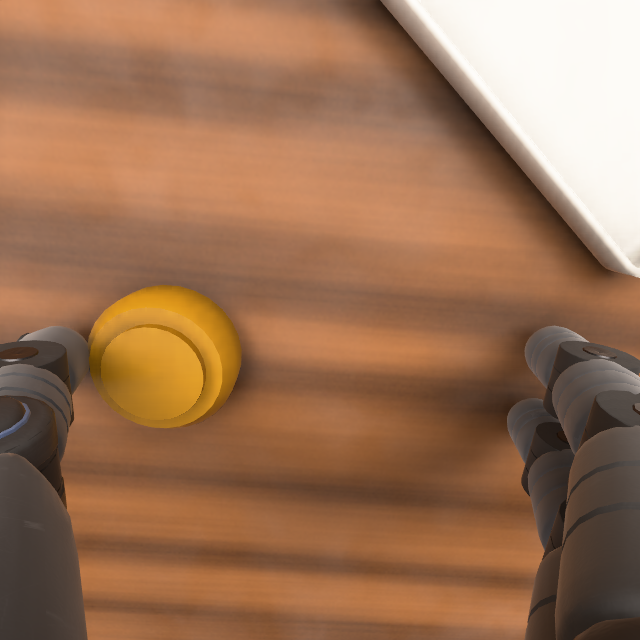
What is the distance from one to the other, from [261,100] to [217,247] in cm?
5.3

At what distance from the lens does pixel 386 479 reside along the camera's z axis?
185 mm

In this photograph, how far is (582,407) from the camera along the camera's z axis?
0.321 feet

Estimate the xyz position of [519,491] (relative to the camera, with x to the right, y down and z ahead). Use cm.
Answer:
(9.3, 8.0, 18.8)

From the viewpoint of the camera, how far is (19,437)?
0.08m

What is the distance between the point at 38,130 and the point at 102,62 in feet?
0.11

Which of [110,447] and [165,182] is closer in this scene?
[165,182]

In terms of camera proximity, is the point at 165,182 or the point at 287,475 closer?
the point at 165,182

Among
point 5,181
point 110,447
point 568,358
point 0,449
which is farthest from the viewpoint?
point 110,447

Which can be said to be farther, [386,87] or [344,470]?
[344,470]

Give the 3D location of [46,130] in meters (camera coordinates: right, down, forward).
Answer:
(-0.094, -0.065, 0.139)

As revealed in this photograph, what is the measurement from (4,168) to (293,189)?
10.2 cm

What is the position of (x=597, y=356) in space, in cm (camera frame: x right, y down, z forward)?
(8.1, 1.1, 11.8)

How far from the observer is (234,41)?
0.433 ft

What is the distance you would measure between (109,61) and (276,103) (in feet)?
0.18

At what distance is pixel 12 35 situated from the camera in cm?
13.0

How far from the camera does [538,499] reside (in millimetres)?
115

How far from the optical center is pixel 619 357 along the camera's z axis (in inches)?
4.69

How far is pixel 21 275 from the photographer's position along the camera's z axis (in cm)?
15.4

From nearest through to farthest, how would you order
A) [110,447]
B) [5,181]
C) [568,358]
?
[568,358] → [5,181] → [110,447]

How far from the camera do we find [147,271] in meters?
0.15

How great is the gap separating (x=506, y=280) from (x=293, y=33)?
0.380 ft

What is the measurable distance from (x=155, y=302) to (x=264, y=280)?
40 millimetres
